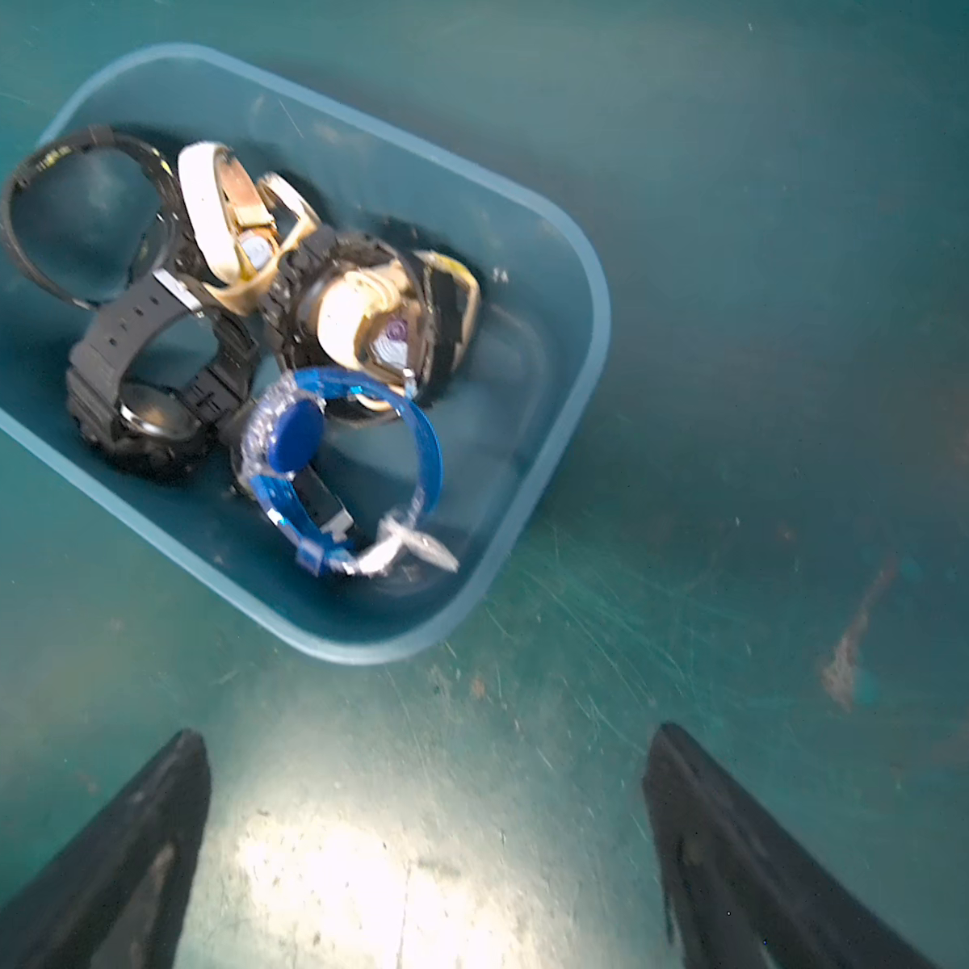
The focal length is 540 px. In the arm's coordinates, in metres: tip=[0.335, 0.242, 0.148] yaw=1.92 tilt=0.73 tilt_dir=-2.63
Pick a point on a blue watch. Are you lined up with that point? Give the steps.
Blue watch: pixel (282, 435)
Spot straight below the gripper: (470, 689)
Error right in the image ≈ -0.068 m
Error up in the image ≈ 0.089 m
Image right, in the arm's axes = (cos(yaw), sin(yaw)) = (cos(1.92), sin(1.92)) = (-0.342, 0.940)
Image up, in the arm's axes = (-sin(yaw), cos(yaw)) = (-0.940, -0.342)
Move = error right · image right + error up · image up = -0.068 · (-0.342, 0.940) + 0.089 · (-0.940, -0.342) = (-0.060, -0.094) m
Target = tip + move = (0.335, 0.242) + (-0.060, -0.094) = (0.275, 0.148) m
Length of the move = √((-0.060)² + (-0.094)²) = 0.112 m
Lined up (within 0.02 m)? 0.112 ≥ 0.02, so no
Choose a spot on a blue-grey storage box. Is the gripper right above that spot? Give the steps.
Blue-grey storage box: pixel (384, 183)
Spot straight below the gripper: (470, 689)
Error right in the image ≈ -0.032 m
Error up in the image ≈ 0.196 m
Image right, in the arm's axes = (cos(yaw), sin(yaw)) = (cos(1.92), sin(1.92)) = (-0.342, 0.940)
Image up, in the arm's axes = (-sin(yaw), cos(yaw)) = (-0.940, -0.342)
Move = error right · image right + error up · image up = -0.032 · (-0.342, 0.940) + 0.196 · (-0.940, -0.342) = (-0.173, -0.097) m
Target = tip + move = (0.335, 0.242) + (-0.173, -0.097) = (0.162, 0.145) m
Length of the move = √((-0.173)² + (-0.097)²) = 0.198 m
Lined up (within 0.02 m)? 0.198 ≥ 0.02, so no
